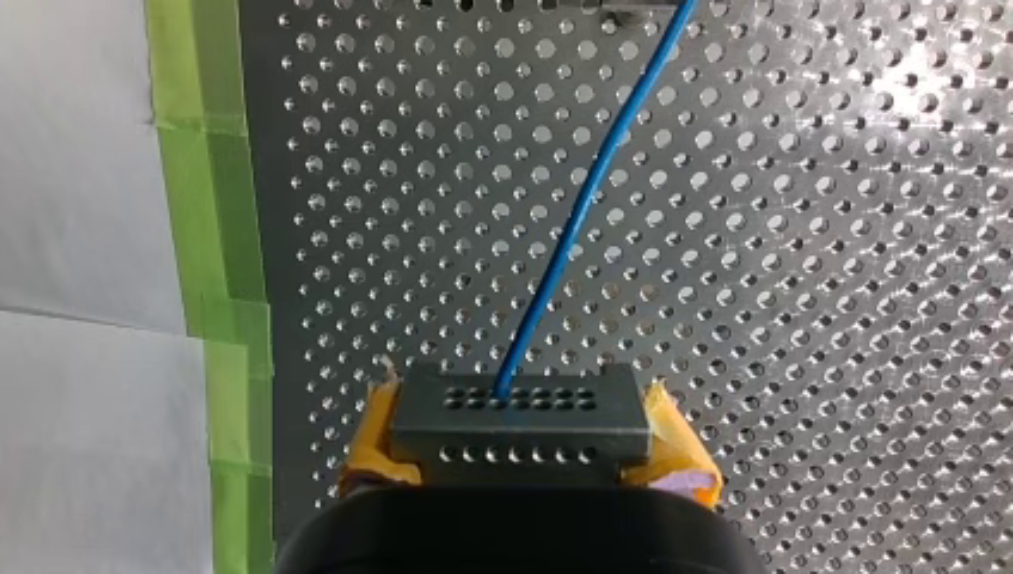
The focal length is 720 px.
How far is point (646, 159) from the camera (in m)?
0.361
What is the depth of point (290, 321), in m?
0.412
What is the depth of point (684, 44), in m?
0.342
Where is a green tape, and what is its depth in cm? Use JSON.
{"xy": [192, 25], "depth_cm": 36.4}
